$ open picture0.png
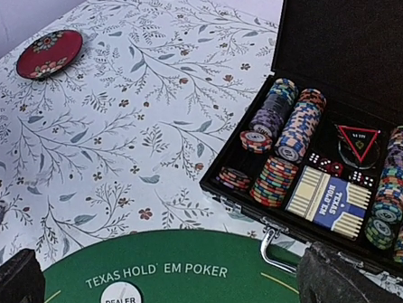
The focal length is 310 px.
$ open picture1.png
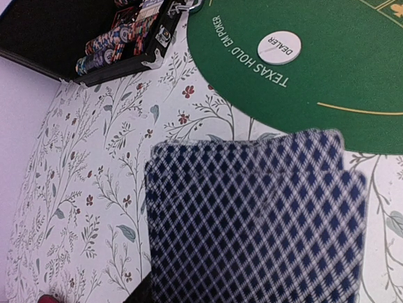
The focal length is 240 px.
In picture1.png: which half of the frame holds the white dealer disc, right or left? right
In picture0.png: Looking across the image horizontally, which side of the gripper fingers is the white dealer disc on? left
